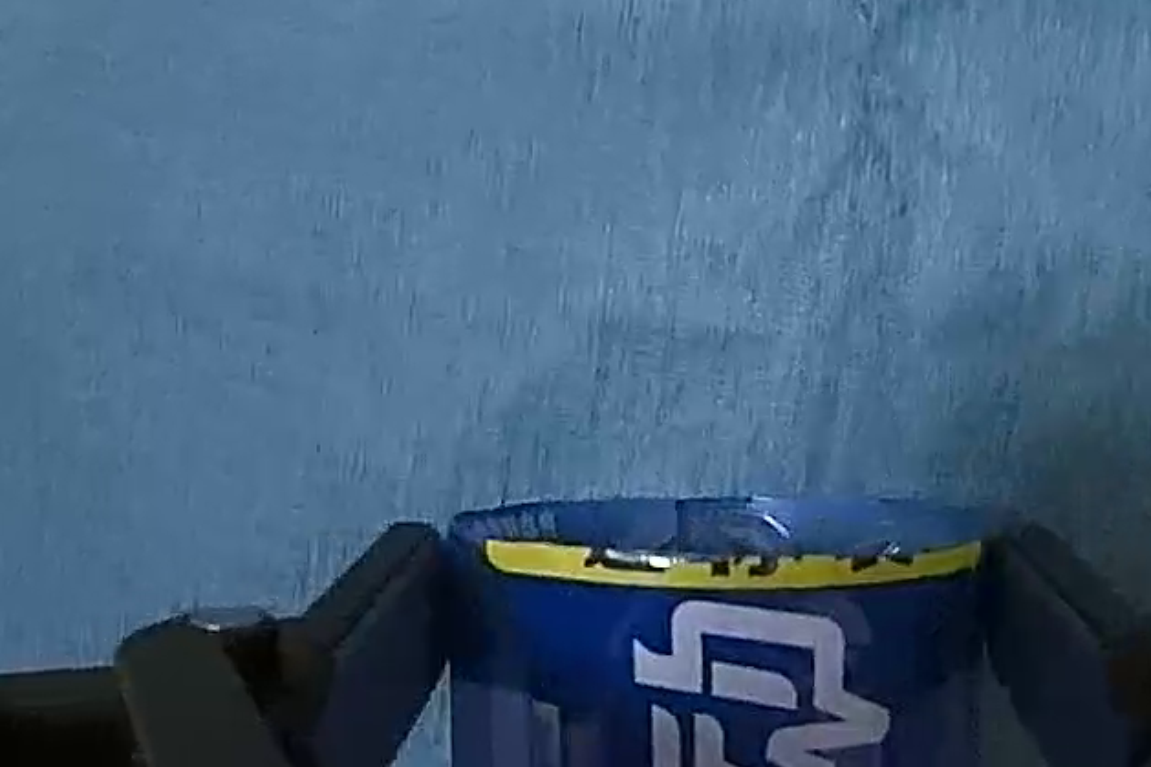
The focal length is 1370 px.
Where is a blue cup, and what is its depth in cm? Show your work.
Pixel: (712, 711)
Edge pixels: (451, 715), (976, 715)
Size in pixels = 976 - 451 = 525 px
Actual size ≈ 5.2 cm
Distance from the camera = focal length · actual size / size in pixels = 1370 · 5.2 / 525 = 13.6 cm
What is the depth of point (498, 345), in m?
0.20
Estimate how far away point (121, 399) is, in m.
0.22
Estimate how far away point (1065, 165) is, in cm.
18.4
